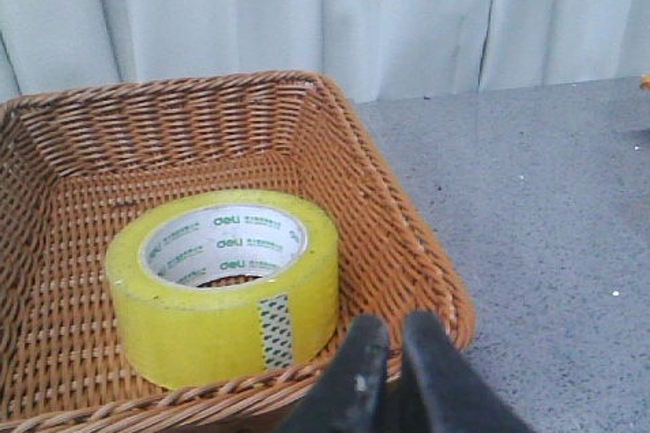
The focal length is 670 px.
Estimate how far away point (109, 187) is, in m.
0.47
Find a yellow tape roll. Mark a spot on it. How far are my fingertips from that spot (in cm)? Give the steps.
Where the fingertips would meet: at (389, 393), depth ~ 11.6 cm
Yellow tape roll: at (187, 332), depth ~ 28.7 cm
Forward = object depth - fingertip depth = 28.7 - 11.6 = 17.1 cm
Right of the fingertips ~ -8.7 cm
Down from the fingertips ~ 2.2 cm
Distance = sqrt(forward**2 + right**2 + down**2) = sqrt(17.1**2 + (-8.7)**2 + 2.2**2) = 19.3 cm
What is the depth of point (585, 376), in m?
0.35
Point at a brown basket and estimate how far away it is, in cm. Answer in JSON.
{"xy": [59, 168], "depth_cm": 48.2}
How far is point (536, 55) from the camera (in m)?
0.69
